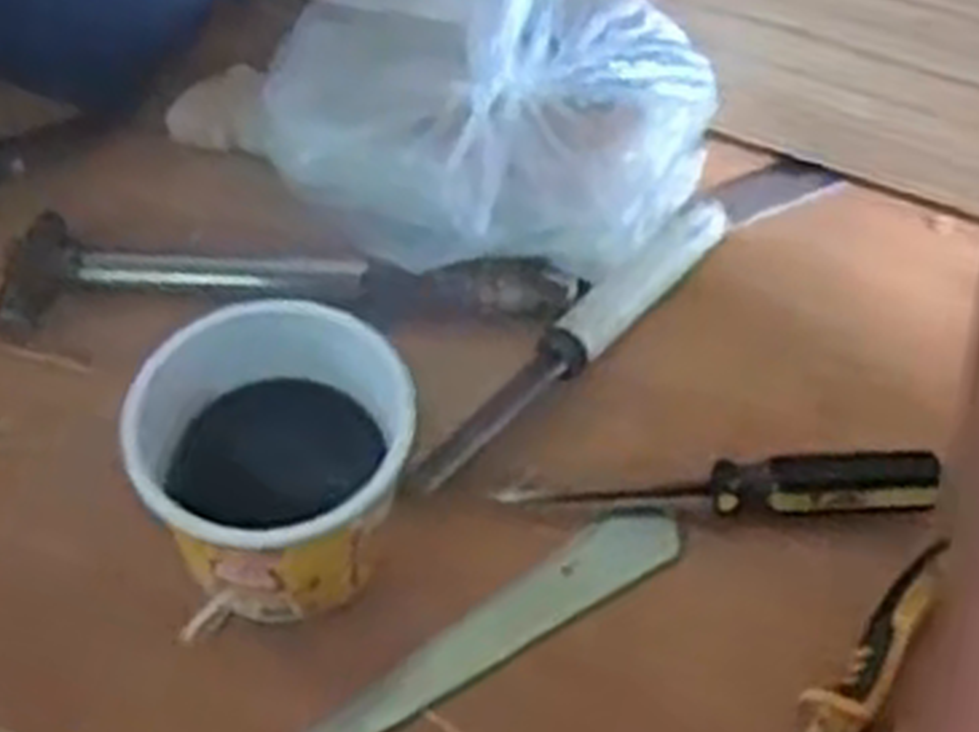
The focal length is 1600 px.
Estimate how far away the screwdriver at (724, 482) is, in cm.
60.2
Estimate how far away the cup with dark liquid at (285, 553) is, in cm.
57.2
